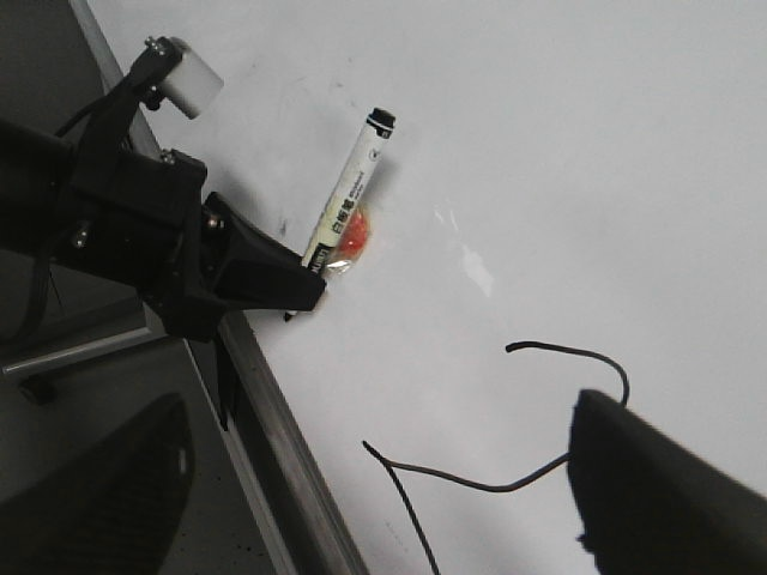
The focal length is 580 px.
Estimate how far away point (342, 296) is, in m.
0.34
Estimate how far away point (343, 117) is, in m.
0.38
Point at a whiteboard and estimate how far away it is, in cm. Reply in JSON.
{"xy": [568, 186], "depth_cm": 28.3}
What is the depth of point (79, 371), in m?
1.32
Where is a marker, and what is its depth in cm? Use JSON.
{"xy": [379, 125], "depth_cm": 31.6}
